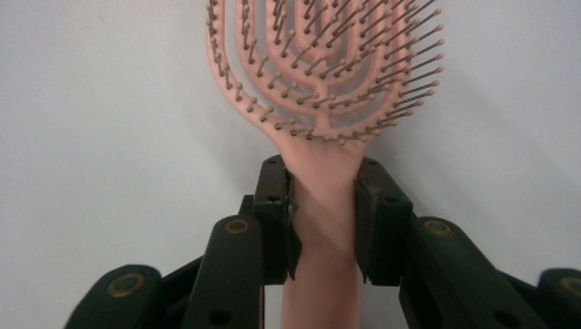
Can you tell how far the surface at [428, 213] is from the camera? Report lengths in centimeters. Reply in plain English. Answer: The surface at [428, 213] is at a depth of 13 centimeters.
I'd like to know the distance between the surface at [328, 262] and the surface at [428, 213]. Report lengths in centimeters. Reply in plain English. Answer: The estimated distance from the surface at [428, 213] to the surface at [328, 262] is 7 centimeters.
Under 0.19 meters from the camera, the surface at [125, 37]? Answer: yes
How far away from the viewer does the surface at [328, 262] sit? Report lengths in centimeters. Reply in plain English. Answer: The surface at [328, 262] has a depth from the camera of 8 centimeters.
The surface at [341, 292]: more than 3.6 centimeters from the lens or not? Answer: yes
